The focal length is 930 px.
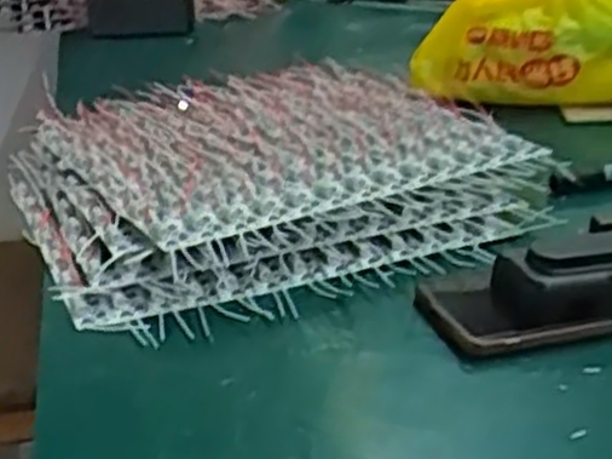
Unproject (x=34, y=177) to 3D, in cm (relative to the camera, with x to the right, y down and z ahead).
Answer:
(-20.6, -4.0, 68.9)

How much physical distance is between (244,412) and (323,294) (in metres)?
0.117

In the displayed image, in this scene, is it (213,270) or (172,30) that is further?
(172,30)

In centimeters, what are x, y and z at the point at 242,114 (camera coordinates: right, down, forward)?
(-4.9, -8.7, 70.5)

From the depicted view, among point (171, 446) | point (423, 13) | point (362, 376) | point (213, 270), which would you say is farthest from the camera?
point (423, 13)

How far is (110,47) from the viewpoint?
108.8 centimetres

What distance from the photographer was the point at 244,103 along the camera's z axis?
0.726 metres

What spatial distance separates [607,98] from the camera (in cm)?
78.0

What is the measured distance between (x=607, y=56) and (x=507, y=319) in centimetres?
34.9

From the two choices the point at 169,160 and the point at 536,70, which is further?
the point at 536,70

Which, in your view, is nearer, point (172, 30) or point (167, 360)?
point (167, 360)

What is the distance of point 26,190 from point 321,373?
1.032ft

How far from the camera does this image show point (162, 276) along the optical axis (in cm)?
53.5

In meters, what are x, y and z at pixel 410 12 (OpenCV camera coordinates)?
(0.121, -0.253, 1.103)

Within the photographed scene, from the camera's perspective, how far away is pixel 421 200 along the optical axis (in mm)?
579

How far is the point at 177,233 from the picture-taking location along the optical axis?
539 mm

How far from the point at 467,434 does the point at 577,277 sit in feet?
0.391

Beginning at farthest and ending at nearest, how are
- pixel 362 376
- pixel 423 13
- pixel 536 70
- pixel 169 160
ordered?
1. pixel 423 13
2. pixel 536 70
3. pixel 169 160
4. pixel 362 376

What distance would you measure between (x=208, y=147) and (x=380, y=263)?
0.156 m

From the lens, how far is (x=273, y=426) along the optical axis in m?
0.426

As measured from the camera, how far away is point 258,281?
547 millimetres

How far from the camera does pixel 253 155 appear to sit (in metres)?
0.626

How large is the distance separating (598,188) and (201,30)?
0.676 meters
